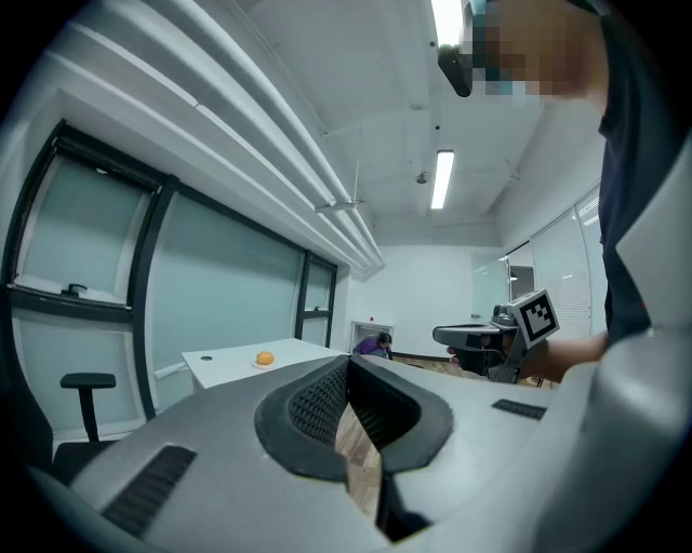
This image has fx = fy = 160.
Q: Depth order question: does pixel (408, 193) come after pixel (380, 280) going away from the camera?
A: nope
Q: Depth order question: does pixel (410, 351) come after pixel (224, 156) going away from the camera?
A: yep
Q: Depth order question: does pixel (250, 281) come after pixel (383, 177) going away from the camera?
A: nope
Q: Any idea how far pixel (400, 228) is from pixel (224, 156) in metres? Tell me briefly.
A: 3.74 metres or so.
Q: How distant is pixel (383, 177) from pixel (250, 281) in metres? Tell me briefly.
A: Looks like 2.78 metres.
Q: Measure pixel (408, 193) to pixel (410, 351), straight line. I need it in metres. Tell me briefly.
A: 3.37 metres or so.
